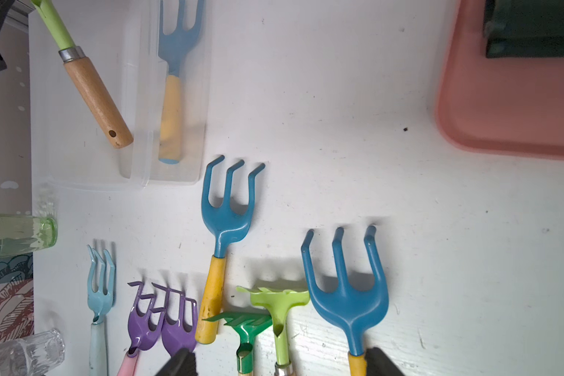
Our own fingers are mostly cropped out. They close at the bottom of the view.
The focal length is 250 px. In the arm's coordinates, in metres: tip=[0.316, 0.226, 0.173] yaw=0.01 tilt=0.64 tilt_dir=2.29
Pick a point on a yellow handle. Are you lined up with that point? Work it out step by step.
Yellow handle: pixel (210, 307)
Going straight down, the gripper lands at: (345, 280)
Gap right in the image ≈ -0.156 m
Gap up in the image ≈ -0.045 m
Image right, in the arm's axes = (cos(yaw), sin(yaw)) = (cos(0.01), sin(0.01)) = (1.000, 0.010)
Image up, in the arm's axes = (-sin(yaw), cos(yaw)) = (-0.010, 1.000)
Move = gap right × image right + gap up × image up = -0.156 × (1.000, 0.010) + (-0.045) × (-0.010, 1.000) = (-0.156, -0.047) m
Goal = tip + move = (0.316, 0.226) + (-0.156, -0.047) = (0.160, 0.179) m
Distance to move = √((-0.156)² + (-0.047)²) = 0.163 m
Lined up (within 0.02 m)? 0.163 ≥ 0.02, so no
